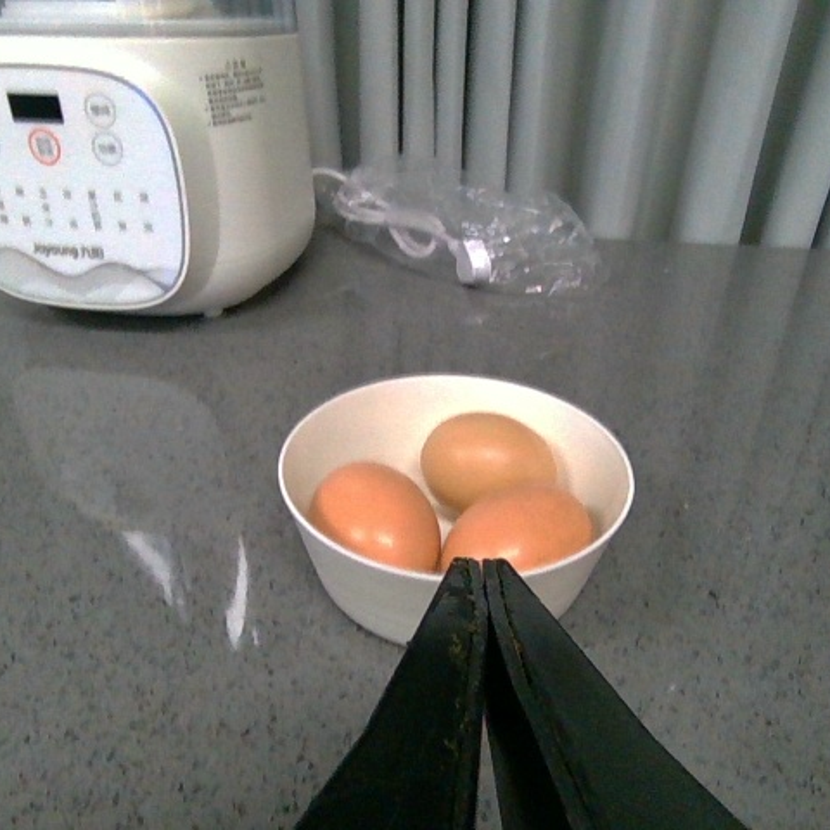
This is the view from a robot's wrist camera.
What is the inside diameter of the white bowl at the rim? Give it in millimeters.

111 millimetres

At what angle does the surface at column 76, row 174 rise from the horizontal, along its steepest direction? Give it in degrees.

90°

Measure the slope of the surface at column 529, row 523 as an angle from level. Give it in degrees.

7°

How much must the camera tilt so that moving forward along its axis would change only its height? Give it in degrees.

60°

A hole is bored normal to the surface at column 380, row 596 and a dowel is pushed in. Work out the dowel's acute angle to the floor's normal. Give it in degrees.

75°

